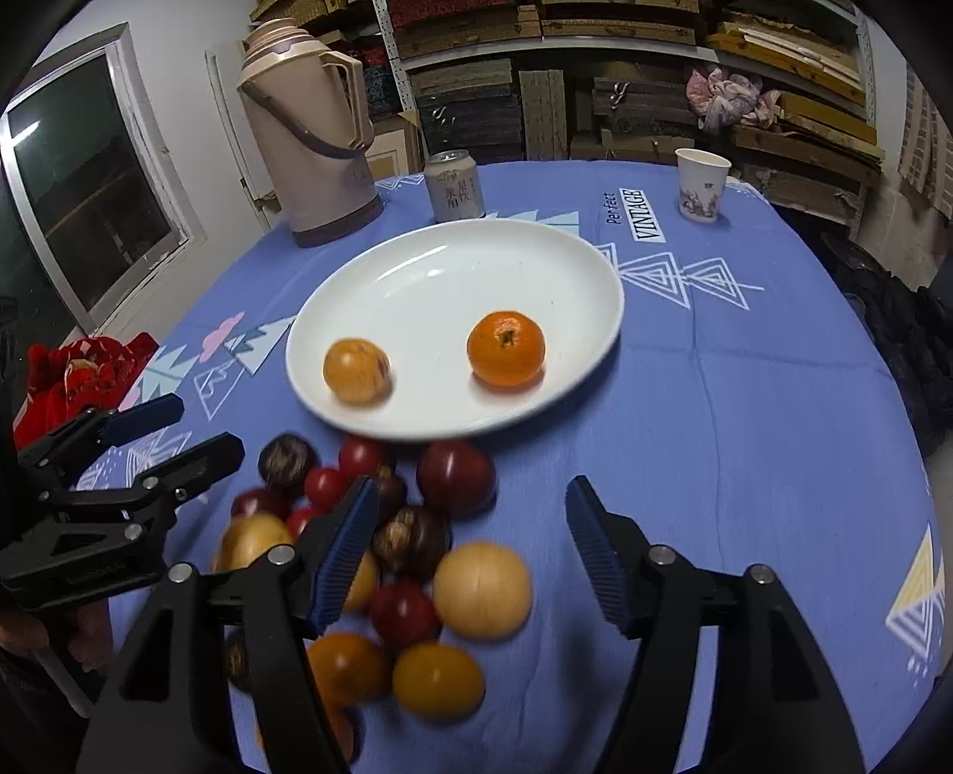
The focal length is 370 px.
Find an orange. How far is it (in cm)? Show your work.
Location: (504, 345)
Edge pixels: (467, 349), (545, 349)
Apparent span = 545 − 467 = 78 px
Actual span ≈ 4.7 cm
Depth = focal length × actual span ÷ apparent span = 370 × 4.7 ÷ 78 = 22.3 cm
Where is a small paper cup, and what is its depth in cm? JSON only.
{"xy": [703, 173], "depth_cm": 30.2}
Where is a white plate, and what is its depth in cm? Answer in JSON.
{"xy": [418, 291], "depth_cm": 32.6}
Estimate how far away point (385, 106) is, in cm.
114.0
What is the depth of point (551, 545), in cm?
16.8
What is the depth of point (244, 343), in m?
0.35
